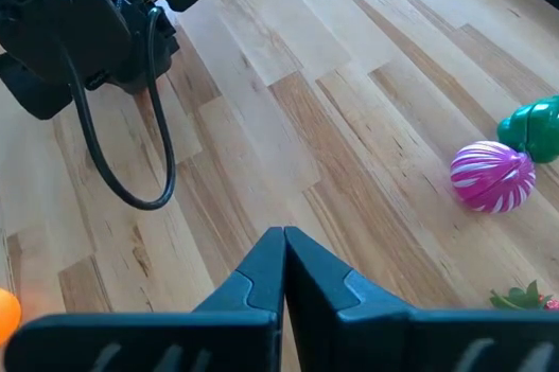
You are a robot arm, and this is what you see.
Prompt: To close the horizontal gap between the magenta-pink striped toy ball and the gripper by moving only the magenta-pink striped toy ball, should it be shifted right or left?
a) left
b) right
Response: a) left

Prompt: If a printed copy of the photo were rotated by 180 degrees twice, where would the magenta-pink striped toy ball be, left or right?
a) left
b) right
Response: b) right

